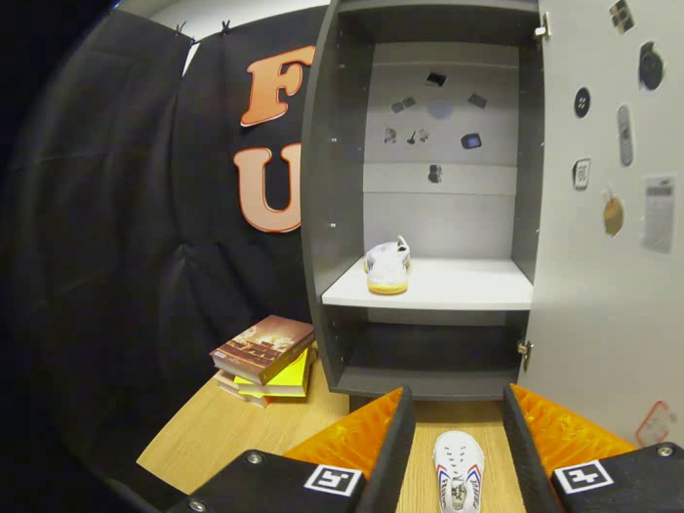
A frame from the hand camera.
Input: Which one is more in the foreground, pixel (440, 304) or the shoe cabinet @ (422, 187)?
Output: pixel (440, 304)
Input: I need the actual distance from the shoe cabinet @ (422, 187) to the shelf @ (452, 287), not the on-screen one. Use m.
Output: 0.294
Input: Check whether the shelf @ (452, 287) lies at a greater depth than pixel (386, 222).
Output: nope
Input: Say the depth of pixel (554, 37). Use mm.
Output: 255
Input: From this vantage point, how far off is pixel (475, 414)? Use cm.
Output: 50.5
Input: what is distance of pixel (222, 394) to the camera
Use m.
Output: 0.642
